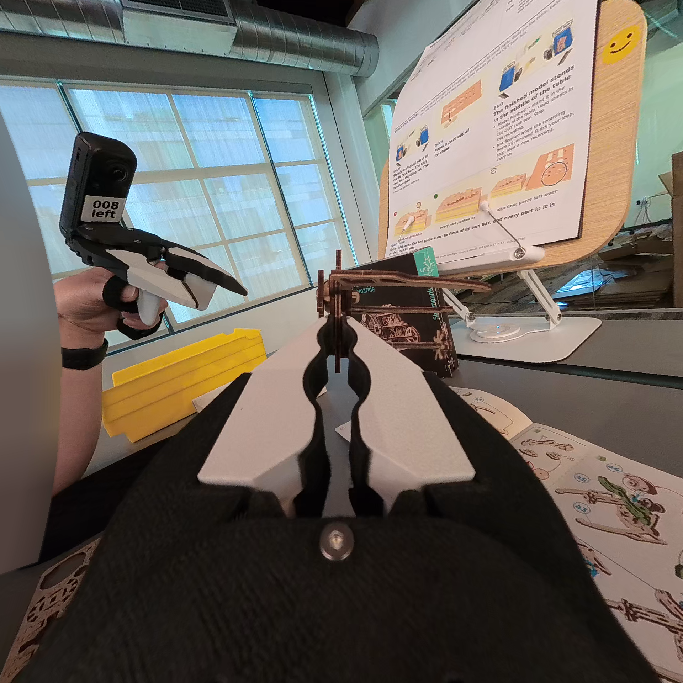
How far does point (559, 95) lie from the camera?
28.7 cm

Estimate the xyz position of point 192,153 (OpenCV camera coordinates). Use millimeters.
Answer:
(-1403, -1775, 2700)

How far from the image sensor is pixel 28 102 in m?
2.11

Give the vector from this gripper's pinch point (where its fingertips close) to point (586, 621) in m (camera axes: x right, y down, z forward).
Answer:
(0.039, 0.057, -0.109)

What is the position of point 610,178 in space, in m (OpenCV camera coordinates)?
(0.244, -0.148, 0.259)

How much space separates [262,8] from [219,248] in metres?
1.85

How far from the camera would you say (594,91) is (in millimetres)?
267

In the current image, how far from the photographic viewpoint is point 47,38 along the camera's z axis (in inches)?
78.96

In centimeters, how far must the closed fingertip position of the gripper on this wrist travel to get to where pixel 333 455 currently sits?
19.7

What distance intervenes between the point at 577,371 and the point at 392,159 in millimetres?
425

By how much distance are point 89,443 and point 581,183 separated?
630 mm

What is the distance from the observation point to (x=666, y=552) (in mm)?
146

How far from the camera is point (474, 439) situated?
0.238 feet

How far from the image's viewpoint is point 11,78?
2049 millimetres

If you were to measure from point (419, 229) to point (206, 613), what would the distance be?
1.566ft

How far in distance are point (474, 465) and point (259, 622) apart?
0.05 meters

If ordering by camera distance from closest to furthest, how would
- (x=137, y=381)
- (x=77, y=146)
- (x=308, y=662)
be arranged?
(x=308, y=662) → (x=77, y=146) → (x=137, y=381)

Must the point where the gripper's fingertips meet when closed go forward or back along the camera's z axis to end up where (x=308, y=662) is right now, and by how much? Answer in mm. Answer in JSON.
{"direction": "back", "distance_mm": 115}

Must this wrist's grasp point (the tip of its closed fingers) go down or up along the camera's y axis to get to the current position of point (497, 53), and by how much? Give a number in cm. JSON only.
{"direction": "up", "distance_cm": 32.6}

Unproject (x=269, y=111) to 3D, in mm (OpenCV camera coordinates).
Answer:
(-774, -2455, 3064)

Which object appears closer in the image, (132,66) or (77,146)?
(77,146)

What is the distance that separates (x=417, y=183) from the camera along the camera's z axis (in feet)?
1.47

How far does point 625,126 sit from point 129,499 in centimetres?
41.4

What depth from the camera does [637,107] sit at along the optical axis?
0.805 ft

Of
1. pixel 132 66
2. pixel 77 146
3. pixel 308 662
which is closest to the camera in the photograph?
pixel 308 662

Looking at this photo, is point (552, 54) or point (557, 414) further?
point (552, 54)

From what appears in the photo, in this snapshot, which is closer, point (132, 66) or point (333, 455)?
point (333, 455)
